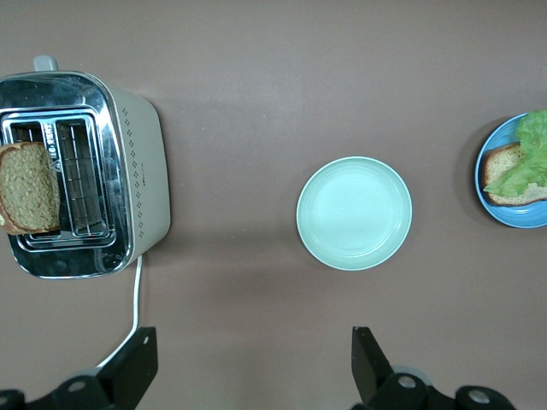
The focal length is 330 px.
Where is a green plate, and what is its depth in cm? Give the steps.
Pixel: (354, 209)
Opposite edges: (297, 213), (411, 213)
Apparent size = 411 − 297 = 114 px
Real size ≈ 19.8 cm
Depth = focal length × real size ÷ apparent size = 330 × 19.8 ÷ 114 = 57.3 cm
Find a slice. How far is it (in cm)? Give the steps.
Pixel: (29, 188)
Opposite edges: (29, 142), (29, 232)
Apparent size = 232 − 142 = 90 px
Real size ≈ 10.6 cm
Depth = focal length × real size ÷ apparent size = 330 × 10.6 ÷ 90 = 38.9 cm
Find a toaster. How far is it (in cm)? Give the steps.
Pixel: (99, 131)
Opposite edges: (76, 72), (94, 276)
Apparent size = √((94 − 76)² + (276 − 72)²) = 205 px
Real size ≈ 24.4 cm
Depth = focal length × real size ÷ apparent size = 330 × 24.4 ÷ 205 = 39.3 cm
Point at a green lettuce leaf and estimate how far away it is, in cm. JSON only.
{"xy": [531, 170], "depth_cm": 54.3}
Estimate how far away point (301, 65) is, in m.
0.548
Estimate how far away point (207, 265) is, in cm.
59.9
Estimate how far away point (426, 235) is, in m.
0.595
